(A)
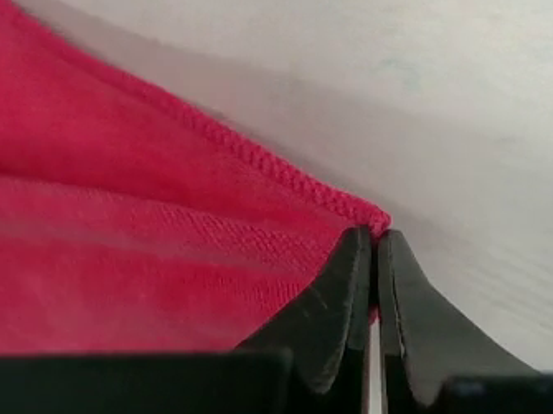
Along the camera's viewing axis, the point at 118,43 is 226 mm out.
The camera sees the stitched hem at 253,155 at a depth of 207 mm.
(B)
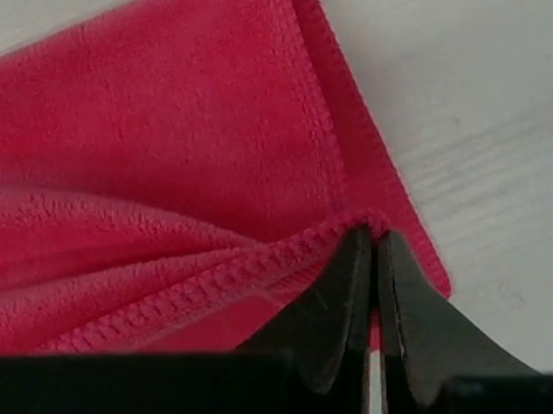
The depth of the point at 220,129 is 209 mm.
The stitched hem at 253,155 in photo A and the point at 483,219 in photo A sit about 84 mm from each other.
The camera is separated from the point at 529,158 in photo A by 216 mm.
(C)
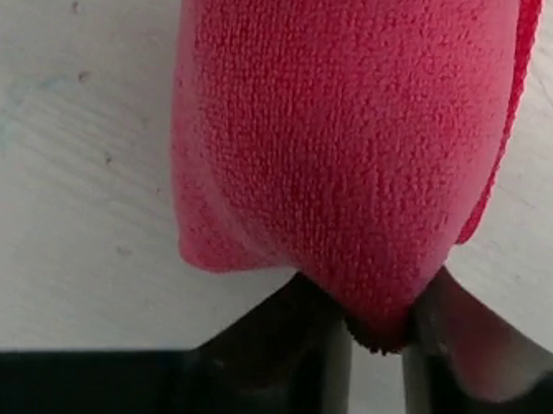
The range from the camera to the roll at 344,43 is 93 mm.
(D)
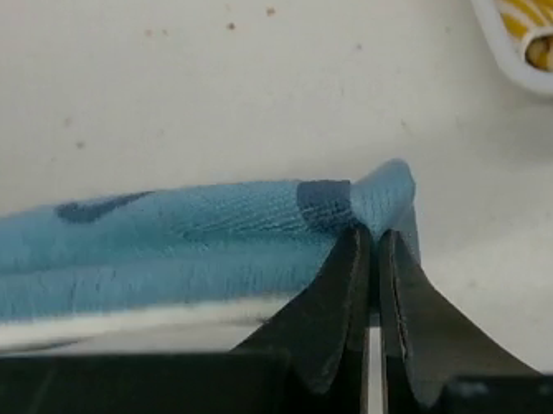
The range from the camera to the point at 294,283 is 165 mm.
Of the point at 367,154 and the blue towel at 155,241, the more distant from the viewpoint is the point at 367,154.
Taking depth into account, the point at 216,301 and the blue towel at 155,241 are 23 mm apart.
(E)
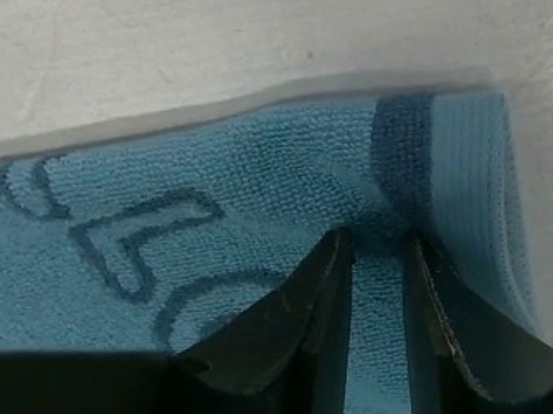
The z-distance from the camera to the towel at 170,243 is 162 mm.
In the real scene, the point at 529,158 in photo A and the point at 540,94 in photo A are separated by 23 mm, point to point.
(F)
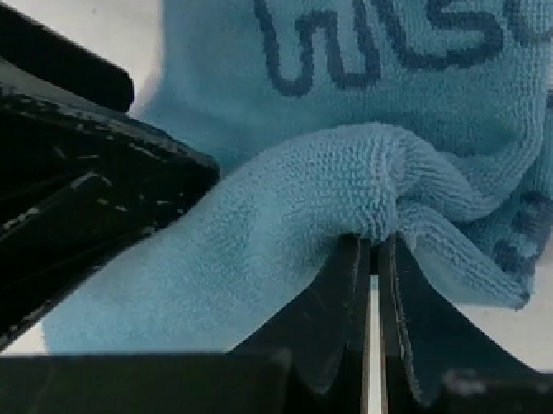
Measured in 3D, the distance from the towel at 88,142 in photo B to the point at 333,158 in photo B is 77 mm.
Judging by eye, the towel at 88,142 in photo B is 213 mm from the camera.
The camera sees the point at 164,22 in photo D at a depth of 590 mm.
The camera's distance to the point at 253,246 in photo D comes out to 170 mm.
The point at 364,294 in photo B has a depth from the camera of 106 mm.
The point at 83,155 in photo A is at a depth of 220 mm.
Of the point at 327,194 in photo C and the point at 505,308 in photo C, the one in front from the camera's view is the point at 327,194 in photo C.
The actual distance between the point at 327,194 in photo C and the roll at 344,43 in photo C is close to 22 mm.
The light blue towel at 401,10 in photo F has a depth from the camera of 165 mm.
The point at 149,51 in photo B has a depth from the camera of 205 mm.
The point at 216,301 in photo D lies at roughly 173 mm from the camera.
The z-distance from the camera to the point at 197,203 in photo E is 153 mm.
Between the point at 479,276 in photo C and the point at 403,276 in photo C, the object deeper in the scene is the point at 479,276 in photo C.
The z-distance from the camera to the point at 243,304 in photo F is 158 mm.
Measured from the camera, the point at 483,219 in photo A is 223 mm away.
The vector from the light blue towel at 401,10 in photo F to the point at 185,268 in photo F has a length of 85 mm.
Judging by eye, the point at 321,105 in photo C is 95 mm from the camera.
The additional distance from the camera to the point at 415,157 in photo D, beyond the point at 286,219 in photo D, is 326 mm.
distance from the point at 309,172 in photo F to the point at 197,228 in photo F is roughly 32 mm
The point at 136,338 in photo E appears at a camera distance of 179 mm.
